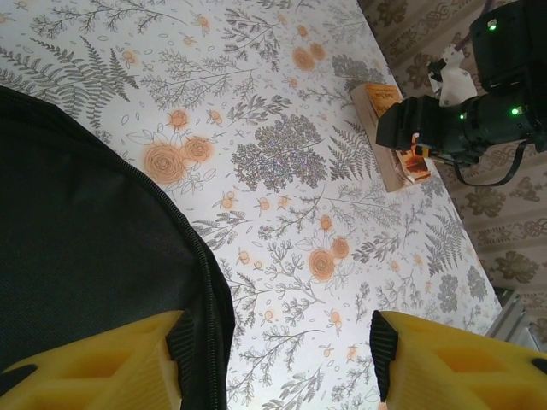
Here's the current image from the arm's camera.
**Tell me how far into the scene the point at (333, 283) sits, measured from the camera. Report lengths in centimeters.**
41.9 centimeters

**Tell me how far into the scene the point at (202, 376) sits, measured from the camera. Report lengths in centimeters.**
29.5 centimeters

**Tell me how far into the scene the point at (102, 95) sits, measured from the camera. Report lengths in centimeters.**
32.7 centimeters

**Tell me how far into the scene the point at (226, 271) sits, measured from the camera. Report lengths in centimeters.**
34.8 centimeters

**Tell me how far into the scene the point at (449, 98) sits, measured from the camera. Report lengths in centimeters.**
41.2 centimeters

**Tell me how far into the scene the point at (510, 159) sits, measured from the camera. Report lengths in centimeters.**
58.4 centimeters

